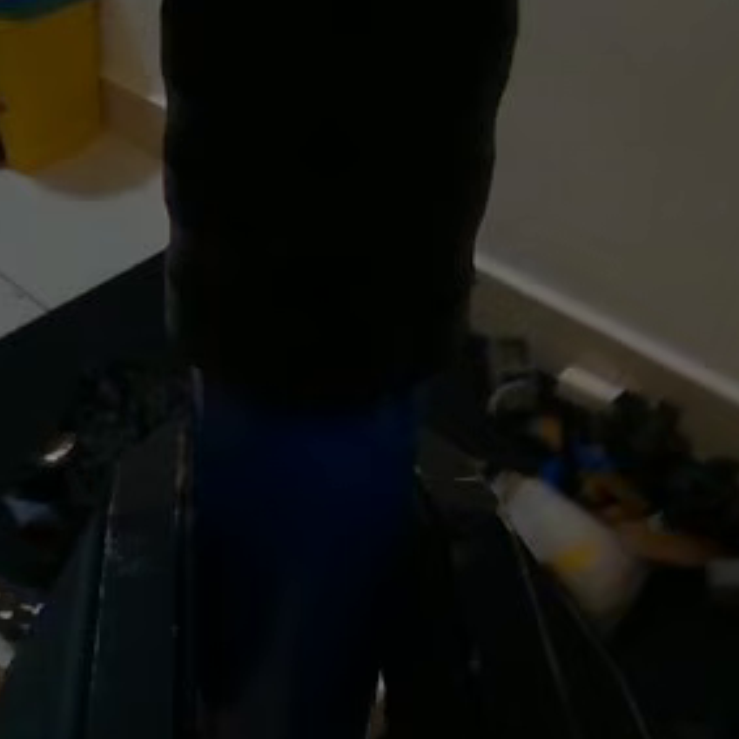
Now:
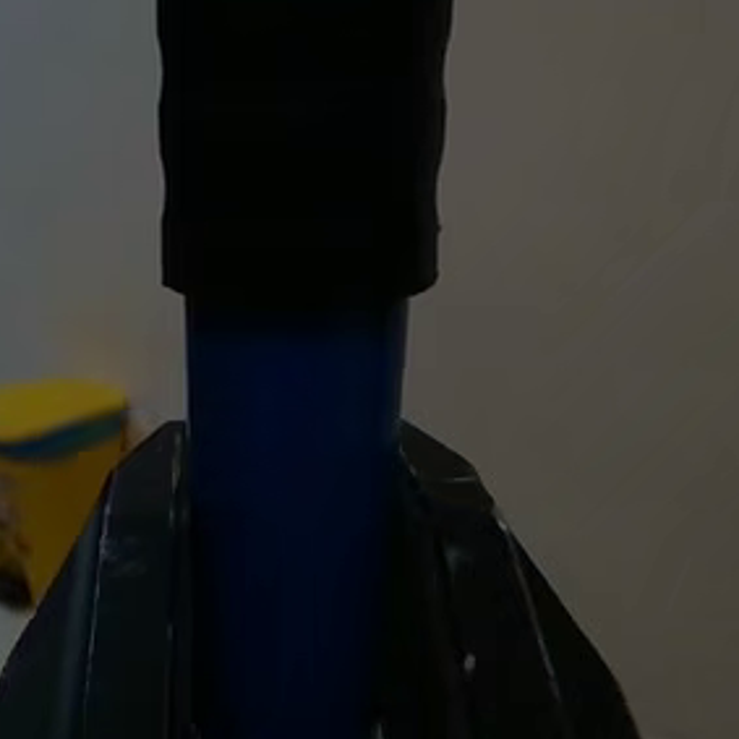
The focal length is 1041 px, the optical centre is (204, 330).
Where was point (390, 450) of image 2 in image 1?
on the gripper
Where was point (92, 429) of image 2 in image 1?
out of view
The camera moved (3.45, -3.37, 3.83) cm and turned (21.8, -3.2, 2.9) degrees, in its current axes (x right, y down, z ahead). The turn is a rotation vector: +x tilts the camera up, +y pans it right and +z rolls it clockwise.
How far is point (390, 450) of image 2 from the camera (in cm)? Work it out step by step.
Match in image 1: it moves with the camera, so can't triangulate
Estimated depth ≈ 7.8 cm
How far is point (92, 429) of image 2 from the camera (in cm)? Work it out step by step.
Match in image 1: out of view, so can't triangulate
Estimated depth ≈ 122.9 cm
